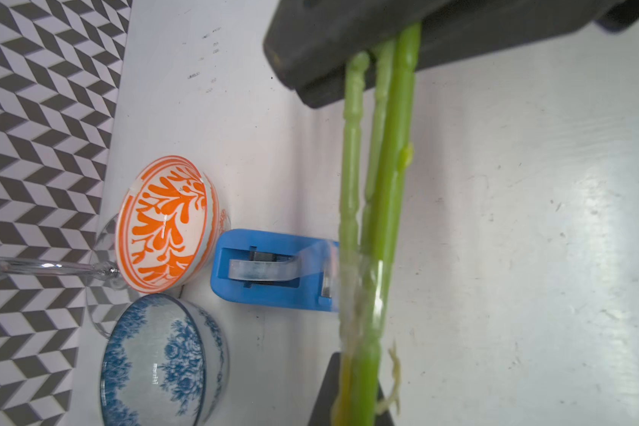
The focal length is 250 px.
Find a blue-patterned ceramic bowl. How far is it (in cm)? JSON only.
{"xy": [163, 377], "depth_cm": 23.7}
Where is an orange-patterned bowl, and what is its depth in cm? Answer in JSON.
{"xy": [173, 216], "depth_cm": 26.5}
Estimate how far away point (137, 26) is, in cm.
39.8
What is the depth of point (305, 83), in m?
0.068
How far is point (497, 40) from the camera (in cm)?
6.4
